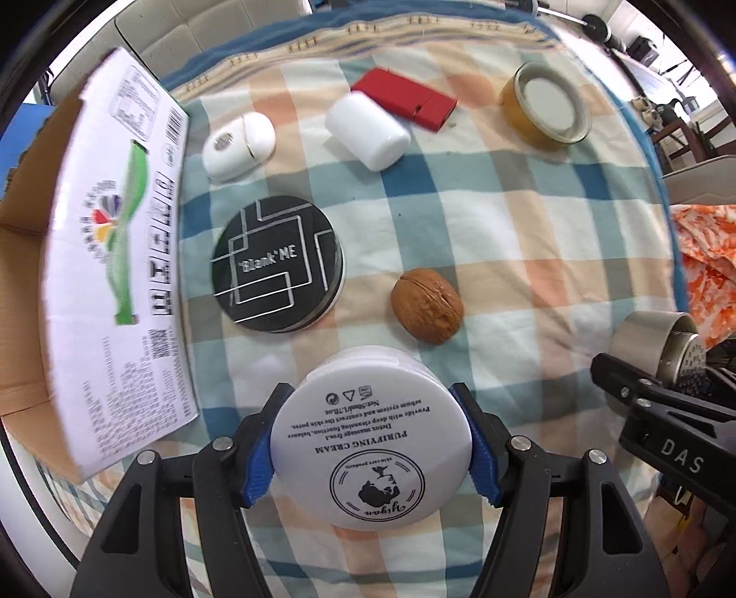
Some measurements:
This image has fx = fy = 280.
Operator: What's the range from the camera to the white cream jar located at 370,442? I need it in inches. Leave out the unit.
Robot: 3.3
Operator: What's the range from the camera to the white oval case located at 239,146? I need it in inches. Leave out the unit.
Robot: 6.2
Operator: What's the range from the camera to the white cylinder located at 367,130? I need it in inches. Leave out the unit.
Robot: 5.7
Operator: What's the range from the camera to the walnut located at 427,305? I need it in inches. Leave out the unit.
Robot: 5.8
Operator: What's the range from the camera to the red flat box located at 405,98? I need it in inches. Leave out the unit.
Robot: 6.2
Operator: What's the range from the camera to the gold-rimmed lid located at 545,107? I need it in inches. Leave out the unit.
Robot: 5.3
